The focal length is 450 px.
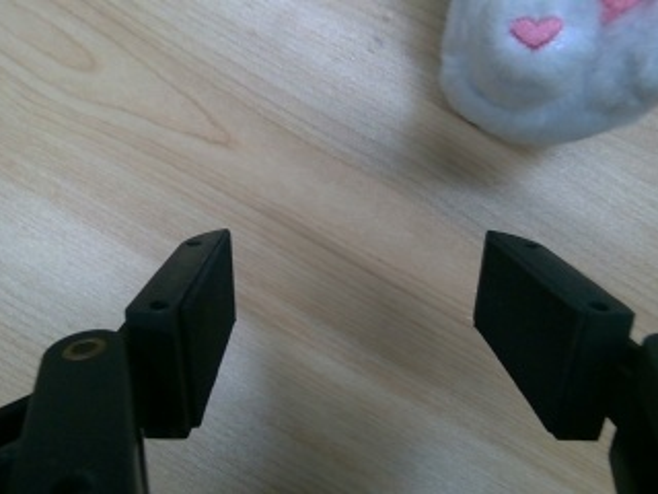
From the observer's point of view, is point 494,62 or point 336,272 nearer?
point 494,62

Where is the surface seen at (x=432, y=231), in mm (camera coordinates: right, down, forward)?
(31, -5, 133)

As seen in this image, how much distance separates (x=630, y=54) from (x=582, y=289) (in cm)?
4.9

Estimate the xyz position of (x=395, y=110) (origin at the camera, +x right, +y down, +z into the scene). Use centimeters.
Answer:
(2.0, -4.1, 13.4)

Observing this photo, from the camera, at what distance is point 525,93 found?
0.306ft

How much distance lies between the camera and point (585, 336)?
0.068 metres

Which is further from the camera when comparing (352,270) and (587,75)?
(352,270)

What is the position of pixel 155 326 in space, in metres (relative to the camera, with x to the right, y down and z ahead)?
(-0.026, 0.012, 0.066)

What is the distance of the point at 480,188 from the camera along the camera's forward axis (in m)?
0.134

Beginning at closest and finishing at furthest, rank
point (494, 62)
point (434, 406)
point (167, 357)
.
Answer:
point (167, 357) → point (494, 62) → point (434, 406)

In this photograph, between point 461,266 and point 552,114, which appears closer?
point 552,114

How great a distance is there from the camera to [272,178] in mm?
133

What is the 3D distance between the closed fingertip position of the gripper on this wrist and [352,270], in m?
0.020

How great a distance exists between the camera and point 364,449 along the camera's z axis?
0.131 meters

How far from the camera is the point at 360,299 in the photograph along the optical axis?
0.132 m

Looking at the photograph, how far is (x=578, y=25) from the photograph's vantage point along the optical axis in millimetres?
83

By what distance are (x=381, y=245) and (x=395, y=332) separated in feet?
0.085

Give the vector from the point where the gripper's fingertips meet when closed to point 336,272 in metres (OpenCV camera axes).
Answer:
(-0.004, 0.001, 0.020)

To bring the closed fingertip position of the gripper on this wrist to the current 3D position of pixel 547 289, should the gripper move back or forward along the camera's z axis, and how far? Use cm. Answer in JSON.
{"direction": "back", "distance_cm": 3.7}

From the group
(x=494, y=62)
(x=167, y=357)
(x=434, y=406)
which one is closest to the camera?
(x=167, y=357)

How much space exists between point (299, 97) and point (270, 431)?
9.9cm

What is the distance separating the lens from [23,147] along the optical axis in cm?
13.3

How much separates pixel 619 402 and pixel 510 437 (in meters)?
0.071

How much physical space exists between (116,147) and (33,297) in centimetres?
5.1

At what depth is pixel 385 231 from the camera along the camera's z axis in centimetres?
13.3

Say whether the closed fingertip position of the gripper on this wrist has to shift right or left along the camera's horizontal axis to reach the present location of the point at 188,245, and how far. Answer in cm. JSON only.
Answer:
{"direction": "left", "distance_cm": 3.6}

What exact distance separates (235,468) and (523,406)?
0.284ft
